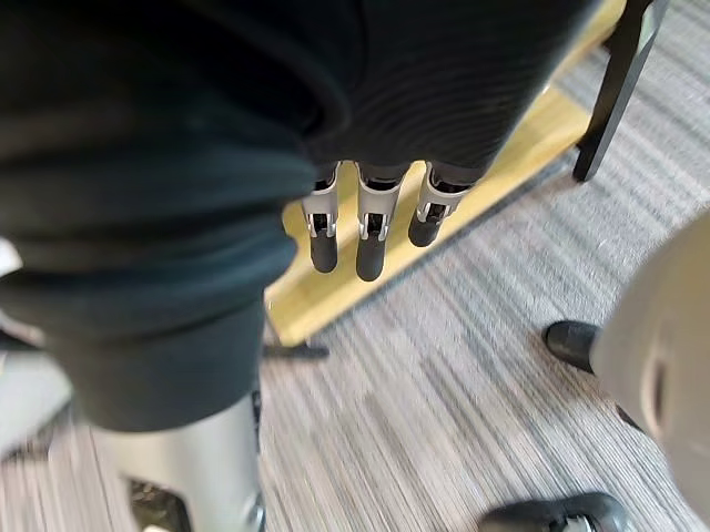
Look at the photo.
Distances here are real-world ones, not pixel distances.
The segment joining the spot at pixel <553, 389> and the spot at pixel <342, 328> has a length of 0.36 metres.
The picture puts the spot at pixel <553, 389> at a depth of 0.50 metres.
Relative to the camera, the spot at pixel <342, 328> sits at a depth of 0.66 metres.
The range from the camera to the spot at pixel <282, 246> is 0.06 metres.
Measured from the camera, the farther of the spot at pixel <619, 235> and the spot at pixel <531, 71> is the spot at pixel <619, 235>.
The 3D distance between the spot at pixel <574, 504> and the spot at pixel <579, 298> comes to 0.29 metres.
By my estimate, the spot at pixel <579, 298> is 0.51 metres from the camera.
Measured from the camera, the spot at pixel <574, 504> is 0.46 metres away.
